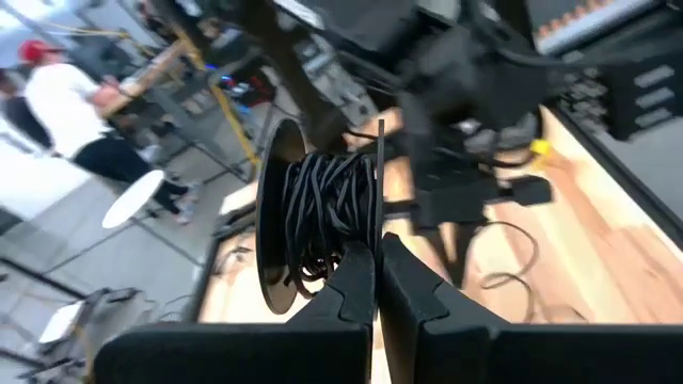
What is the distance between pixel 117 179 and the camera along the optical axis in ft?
8.29

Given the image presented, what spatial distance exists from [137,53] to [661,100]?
423.7 cm

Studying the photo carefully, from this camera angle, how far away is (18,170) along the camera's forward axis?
4.13 meters

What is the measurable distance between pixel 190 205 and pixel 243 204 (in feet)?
7.66

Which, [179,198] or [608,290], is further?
[179,198]

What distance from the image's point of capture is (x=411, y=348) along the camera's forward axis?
67 mm

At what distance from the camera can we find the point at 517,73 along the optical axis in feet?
0.75

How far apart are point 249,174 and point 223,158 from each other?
322 mm

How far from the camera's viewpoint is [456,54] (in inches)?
9.15

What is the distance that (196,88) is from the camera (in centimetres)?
310.8

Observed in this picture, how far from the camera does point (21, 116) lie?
246.2cm

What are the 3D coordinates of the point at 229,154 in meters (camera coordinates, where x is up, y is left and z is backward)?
(0.363, 1.008, -3.049)

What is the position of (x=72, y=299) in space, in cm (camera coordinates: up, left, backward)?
(-79.8, 208.7, -262.2)

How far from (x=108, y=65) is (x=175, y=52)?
1329 millimetres

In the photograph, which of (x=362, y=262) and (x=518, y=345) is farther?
(x=362, y=262)

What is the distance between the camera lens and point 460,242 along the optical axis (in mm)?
320

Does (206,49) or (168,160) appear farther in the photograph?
(168,160)
